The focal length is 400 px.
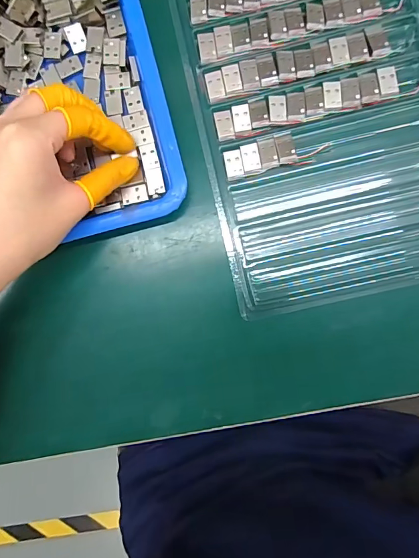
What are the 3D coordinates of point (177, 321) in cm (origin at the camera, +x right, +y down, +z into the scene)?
(-2.4, 3.0, 29.4)

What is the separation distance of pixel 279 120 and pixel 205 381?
18.8cm

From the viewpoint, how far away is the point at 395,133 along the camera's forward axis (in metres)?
0.271

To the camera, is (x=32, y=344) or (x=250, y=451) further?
(x=250, y=451)

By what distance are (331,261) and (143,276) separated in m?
0.134

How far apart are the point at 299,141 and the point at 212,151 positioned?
5.9 centimetres

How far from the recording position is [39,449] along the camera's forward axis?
0.974 feet

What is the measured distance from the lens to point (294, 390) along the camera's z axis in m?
0.289

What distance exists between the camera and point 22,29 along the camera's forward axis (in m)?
0.264

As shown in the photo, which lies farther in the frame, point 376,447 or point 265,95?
point 376,447

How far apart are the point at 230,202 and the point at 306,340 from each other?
0.365 feet

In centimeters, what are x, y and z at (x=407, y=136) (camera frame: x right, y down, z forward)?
(13.2, -9.6, 27.0)

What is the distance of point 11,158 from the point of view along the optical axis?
0.651 feet

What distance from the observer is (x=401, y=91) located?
26.5cm

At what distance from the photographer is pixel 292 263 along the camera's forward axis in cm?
28.2

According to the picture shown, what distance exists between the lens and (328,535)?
0.294 meters

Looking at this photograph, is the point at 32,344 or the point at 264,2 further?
the point at 32,344

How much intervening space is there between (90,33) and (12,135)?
11.9 centimetres

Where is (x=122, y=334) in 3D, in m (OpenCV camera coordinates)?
(-0.064, 0.040, 0.297)

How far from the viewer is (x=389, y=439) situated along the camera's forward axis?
0.442 metres

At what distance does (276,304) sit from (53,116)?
18.3cm
